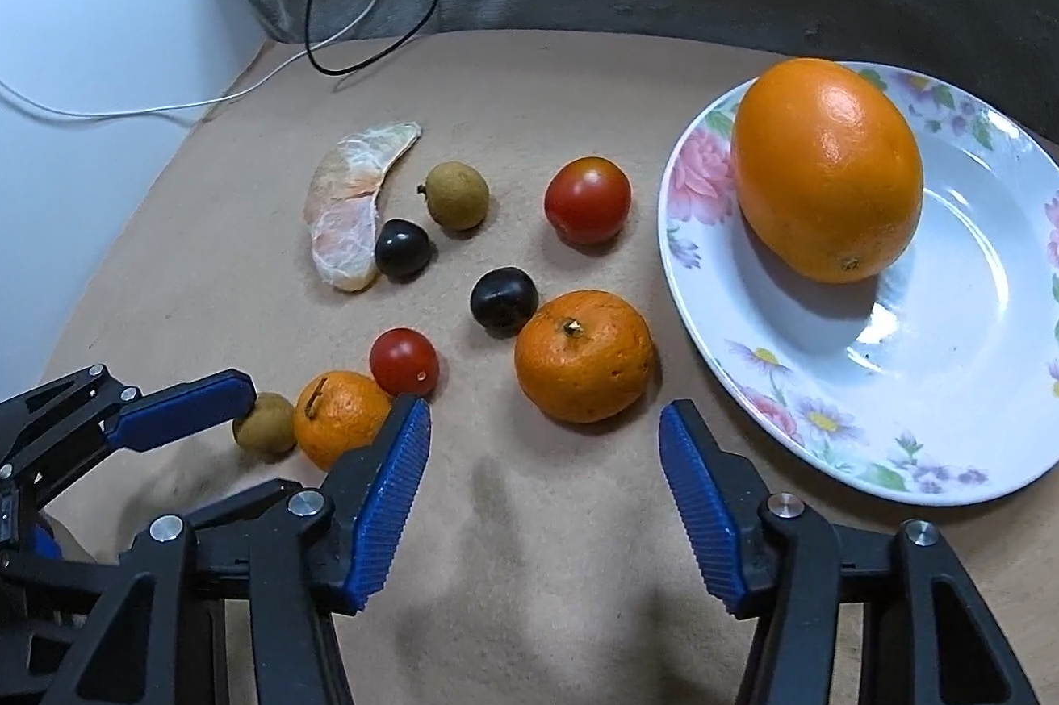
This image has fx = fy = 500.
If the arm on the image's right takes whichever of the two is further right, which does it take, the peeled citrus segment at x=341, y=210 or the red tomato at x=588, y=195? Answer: The red tomato
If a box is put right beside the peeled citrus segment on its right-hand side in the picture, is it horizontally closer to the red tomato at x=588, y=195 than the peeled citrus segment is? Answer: Yes
